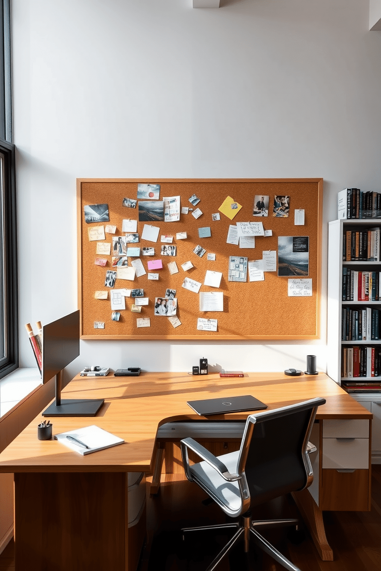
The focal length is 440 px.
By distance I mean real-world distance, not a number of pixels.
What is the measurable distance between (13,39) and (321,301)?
2.74 meters

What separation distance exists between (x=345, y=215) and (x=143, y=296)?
1438mm

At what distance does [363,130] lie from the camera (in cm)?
299

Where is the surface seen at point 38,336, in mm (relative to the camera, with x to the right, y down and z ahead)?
(-794, 265, 2287)

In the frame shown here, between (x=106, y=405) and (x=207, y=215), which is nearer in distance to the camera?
(x=106, y=405)

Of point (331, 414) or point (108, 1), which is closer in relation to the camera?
point (331, 414)

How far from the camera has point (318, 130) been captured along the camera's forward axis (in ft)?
9.80

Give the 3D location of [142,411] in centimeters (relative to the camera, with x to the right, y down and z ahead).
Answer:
(-24, 63, 219)

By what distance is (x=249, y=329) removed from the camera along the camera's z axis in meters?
3.02

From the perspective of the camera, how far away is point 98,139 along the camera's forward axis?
9.75 feet

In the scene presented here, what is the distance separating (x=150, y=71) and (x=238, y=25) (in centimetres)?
66

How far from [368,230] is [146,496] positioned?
2.19m

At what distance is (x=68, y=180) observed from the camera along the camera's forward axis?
299cm

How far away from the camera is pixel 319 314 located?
3012mm

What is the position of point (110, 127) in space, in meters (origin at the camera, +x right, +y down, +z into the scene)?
(-0.54, -1.07, 2.97)

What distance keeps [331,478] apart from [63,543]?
1304 millimetres

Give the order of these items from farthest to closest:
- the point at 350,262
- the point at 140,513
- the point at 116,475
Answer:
1. the point at 350,262
2. the point at 140,513
3. the point at 116,475

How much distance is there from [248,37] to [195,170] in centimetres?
96

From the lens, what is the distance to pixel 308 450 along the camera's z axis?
2.00 m

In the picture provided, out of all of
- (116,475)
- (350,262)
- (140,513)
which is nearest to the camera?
(116,475)

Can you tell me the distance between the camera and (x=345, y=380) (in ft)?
9.55

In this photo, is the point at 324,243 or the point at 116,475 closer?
the point at 116,475

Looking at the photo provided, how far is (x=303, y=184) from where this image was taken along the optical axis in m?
2.98
